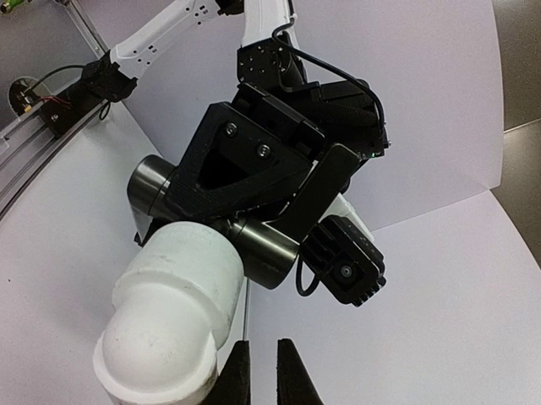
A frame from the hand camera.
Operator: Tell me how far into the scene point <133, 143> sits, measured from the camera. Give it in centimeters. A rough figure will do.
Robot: Looks like 66cm.
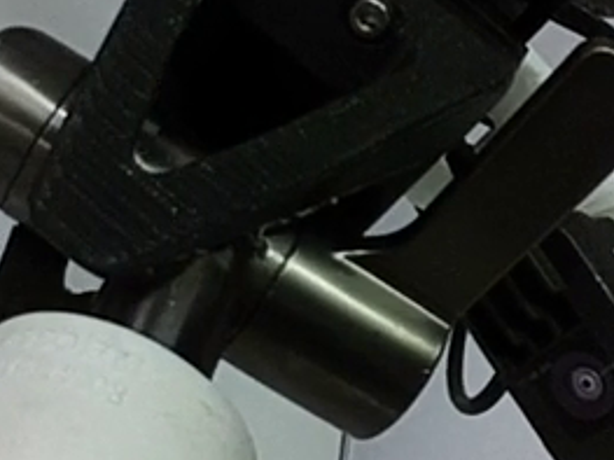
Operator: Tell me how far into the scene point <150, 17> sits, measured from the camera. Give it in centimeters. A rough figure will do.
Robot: Looks like 11cm.
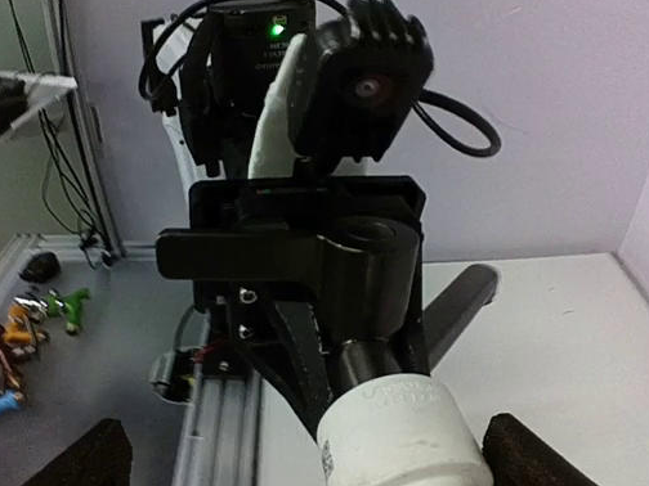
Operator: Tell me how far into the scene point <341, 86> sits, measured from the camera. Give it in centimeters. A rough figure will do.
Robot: Looks like 12cm.
